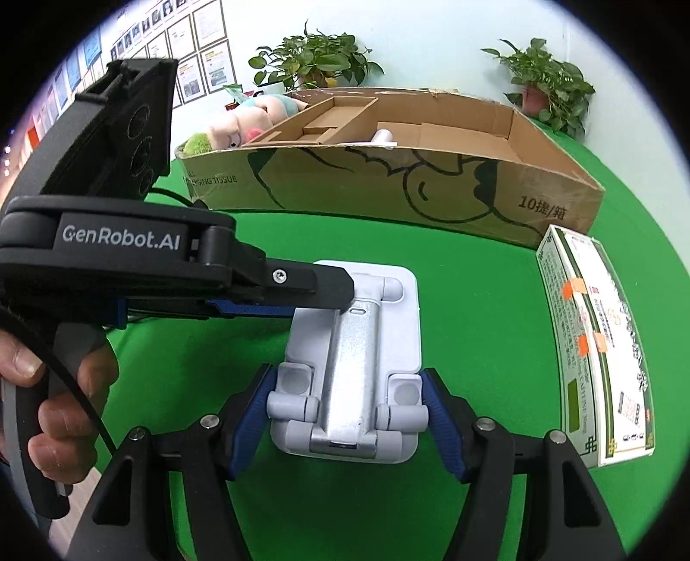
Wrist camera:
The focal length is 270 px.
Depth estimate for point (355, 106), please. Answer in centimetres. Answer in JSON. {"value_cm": 35.3}
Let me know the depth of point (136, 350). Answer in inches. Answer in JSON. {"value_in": 6.2}
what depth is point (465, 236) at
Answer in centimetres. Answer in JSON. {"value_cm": 20.5}
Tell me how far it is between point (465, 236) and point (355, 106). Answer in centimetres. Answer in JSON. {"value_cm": 31.1}
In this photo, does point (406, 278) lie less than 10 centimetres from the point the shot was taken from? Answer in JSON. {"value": false}
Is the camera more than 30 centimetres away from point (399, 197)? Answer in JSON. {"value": false}
